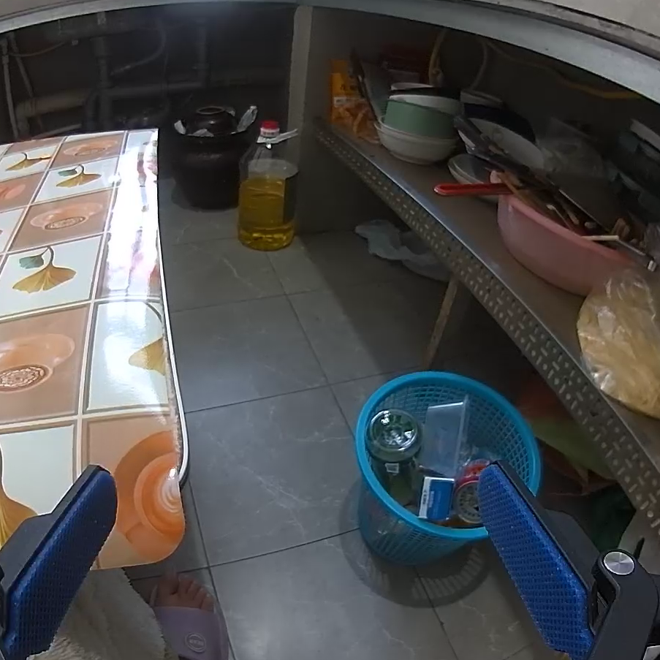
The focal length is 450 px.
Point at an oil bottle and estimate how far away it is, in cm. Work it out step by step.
Pixel: (267, 196)
Edges: (240, 185), (295, 186)
Span in pixels = sqrt((295 - 240)**2 + (186 - 185)**2) = 55 px
Physical span ~ 14.5 cm
Depth = focal length * physical span / span in pixels = 450 * 14.5 / 55 = 118.6 cm
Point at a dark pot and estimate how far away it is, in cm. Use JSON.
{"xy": [211, 159], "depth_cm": 122.1}
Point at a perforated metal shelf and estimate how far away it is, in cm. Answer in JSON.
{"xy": [544, 320], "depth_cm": 49.3}
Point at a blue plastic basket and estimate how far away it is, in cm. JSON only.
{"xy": [441, 510], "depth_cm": 45.0}
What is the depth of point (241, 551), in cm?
62.8
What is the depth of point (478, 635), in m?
0.533
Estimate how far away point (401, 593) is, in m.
0.588
